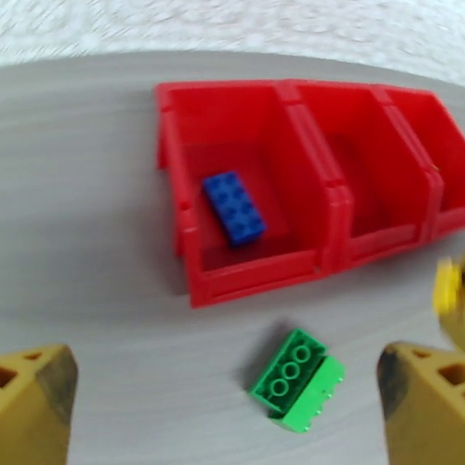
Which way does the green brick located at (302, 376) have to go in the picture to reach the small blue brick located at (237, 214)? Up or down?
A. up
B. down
A
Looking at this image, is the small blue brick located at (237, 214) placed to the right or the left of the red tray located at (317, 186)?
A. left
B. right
A
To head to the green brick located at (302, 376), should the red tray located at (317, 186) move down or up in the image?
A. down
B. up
A
